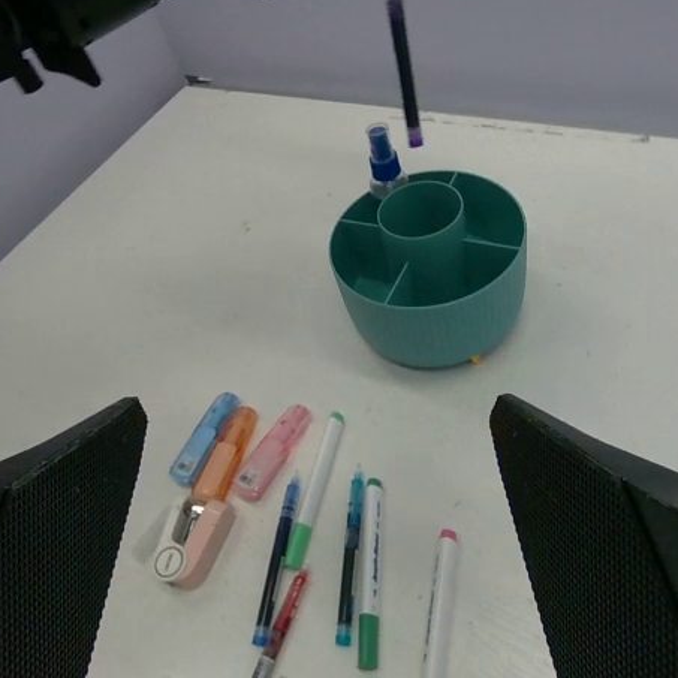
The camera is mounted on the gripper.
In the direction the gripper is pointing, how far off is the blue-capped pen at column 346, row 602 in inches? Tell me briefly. Looks like 1.0 in.
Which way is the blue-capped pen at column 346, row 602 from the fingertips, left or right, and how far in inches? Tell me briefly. Roughly 0.6 in to the right for the blue-capped pen at column 346, row 602.
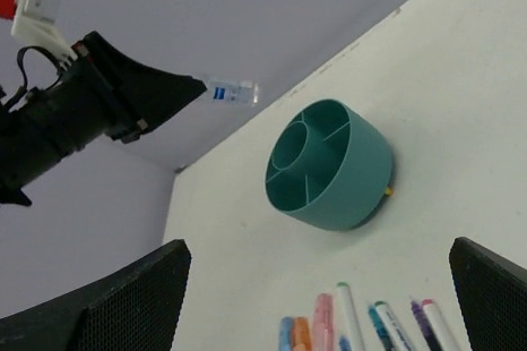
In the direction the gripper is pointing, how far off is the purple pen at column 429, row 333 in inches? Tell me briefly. Looks like 3.2 in.
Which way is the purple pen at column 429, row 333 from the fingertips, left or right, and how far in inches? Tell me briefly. Roughly 4.0 in to the right for the purple pen at column 429, row 333.
